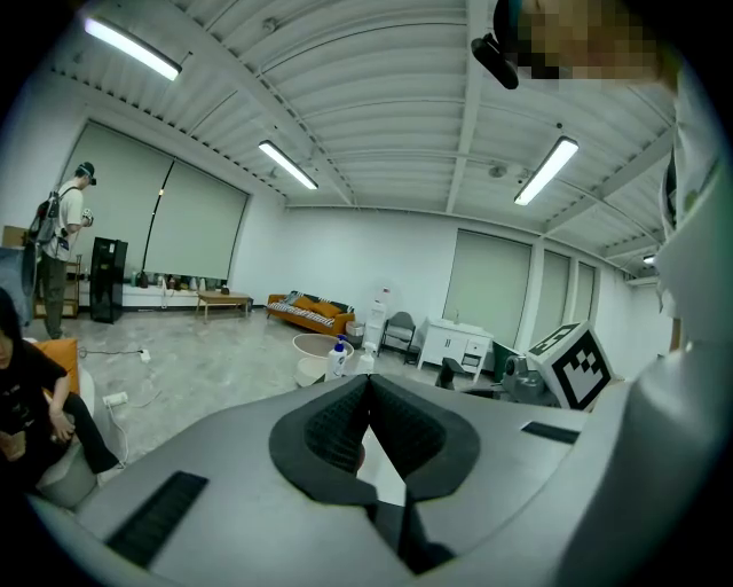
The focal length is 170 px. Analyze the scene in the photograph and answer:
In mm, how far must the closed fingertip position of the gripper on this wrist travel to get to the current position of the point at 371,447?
473

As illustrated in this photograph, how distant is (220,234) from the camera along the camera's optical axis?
2920mm

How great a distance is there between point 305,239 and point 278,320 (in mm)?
2020

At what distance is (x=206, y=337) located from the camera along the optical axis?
74.10 inches

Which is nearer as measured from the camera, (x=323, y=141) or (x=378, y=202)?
(x=323, y=141)

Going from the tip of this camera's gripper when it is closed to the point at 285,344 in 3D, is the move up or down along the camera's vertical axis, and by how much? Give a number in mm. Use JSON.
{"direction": "down", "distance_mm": 768}

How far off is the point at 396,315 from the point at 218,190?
4.362 m

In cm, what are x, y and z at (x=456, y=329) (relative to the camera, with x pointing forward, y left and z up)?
(251.8, -141.9, -59.6)

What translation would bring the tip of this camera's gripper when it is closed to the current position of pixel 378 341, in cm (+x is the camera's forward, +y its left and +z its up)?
(292.2, -21.5, -83.0)

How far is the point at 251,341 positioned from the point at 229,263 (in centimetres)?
220.3

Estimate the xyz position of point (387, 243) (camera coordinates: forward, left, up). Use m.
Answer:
(3.427, -0.438, 0.976)

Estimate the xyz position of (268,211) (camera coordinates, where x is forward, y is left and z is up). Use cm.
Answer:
(373.2, 239.9, 197.9)

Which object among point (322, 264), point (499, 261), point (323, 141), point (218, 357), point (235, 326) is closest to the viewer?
point (218, 357)

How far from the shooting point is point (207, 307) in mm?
2953

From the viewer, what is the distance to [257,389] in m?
1.359

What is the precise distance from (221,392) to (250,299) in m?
2.836

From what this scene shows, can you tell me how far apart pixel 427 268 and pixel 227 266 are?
4277 millimetres

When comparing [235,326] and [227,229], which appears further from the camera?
[227,229]

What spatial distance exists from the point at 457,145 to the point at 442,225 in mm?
1692

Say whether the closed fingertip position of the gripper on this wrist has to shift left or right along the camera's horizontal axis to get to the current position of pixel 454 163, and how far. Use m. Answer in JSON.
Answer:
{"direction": "right", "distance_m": 1.171}

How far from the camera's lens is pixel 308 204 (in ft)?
12.549

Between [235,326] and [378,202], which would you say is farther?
[378,202]

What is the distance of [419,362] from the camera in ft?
8.714

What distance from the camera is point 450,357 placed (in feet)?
8.284

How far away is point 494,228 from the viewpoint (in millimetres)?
2828

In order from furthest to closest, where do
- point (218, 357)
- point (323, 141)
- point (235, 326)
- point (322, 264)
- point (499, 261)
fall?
point (322, 264) > point (499, 261) > point (235, 326) > point (323, 141) > point (218, 357)

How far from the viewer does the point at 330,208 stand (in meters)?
3.861
